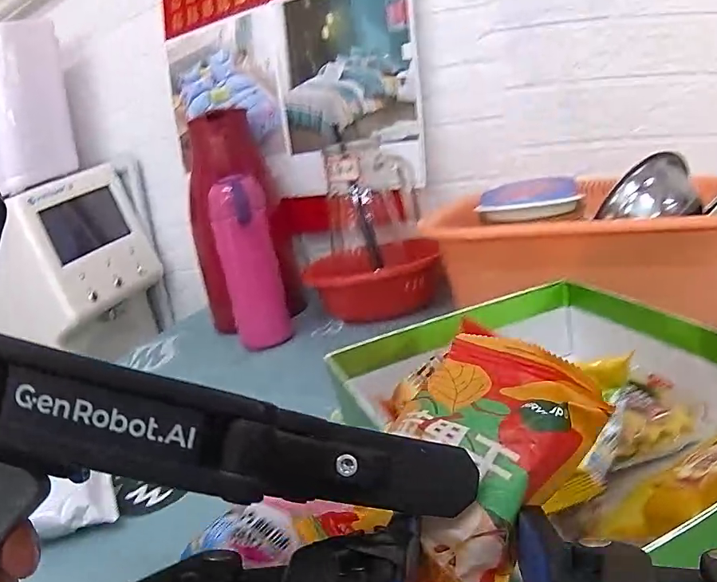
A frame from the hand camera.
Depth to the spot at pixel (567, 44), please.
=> 23.7 inches
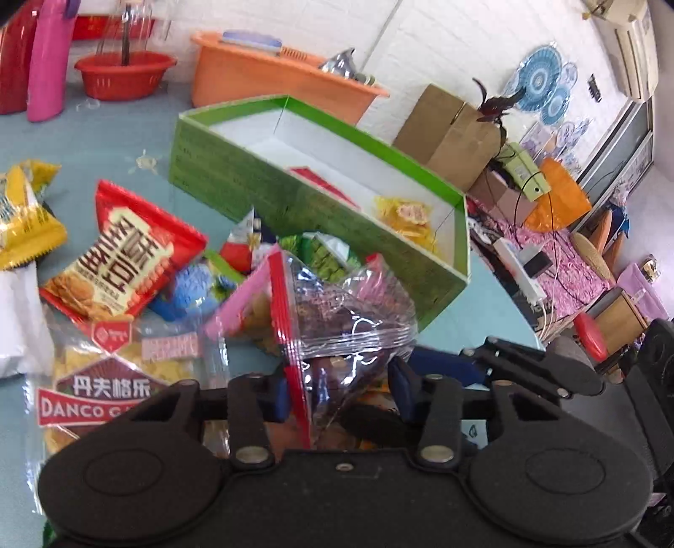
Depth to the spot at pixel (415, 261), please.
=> 8.6 inches
